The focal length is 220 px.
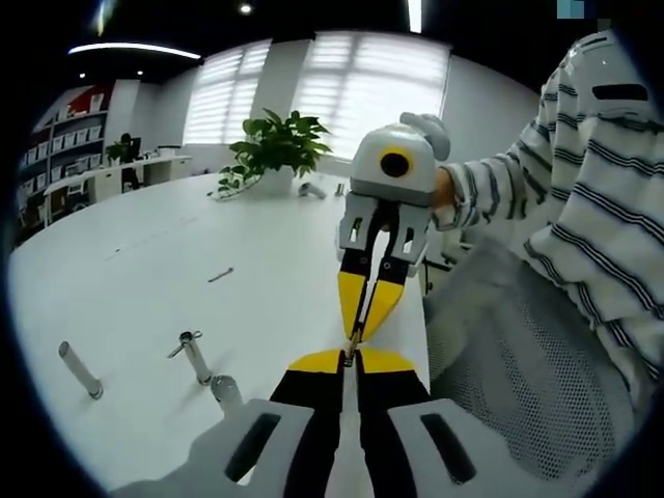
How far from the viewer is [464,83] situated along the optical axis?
162.7 cm

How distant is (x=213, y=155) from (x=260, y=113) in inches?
41.91

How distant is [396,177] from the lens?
6.70 inches

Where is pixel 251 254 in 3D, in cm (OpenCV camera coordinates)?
(-17.8, 0.2, 38.7)

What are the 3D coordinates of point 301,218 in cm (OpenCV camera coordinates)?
(-13.3, -10.4, 63.8)

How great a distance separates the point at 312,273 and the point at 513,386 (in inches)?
13.49

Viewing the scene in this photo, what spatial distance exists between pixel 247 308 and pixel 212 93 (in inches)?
158.68

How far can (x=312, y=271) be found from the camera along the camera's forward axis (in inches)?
15.12

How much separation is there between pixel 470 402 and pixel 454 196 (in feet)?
0.837

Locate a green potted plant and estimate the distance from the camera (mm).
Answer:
(276, 150), 734 mm

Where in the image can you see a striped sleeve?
(581, 157)

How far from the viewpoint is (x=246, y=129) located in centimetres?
73.5

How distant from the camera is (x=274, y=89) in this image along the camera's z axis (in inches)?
85.20

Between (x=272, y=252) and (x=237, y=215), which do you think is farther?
(x=237, y=215)

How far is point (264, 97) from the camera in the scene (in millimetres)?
2223

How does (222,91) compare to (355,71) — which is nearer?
(355,71)

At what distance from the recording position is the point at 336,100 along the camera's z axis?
6.886ft

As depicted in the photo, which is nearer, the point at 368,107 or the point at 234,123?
the point at 368,107

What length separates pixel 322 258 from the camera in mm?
436
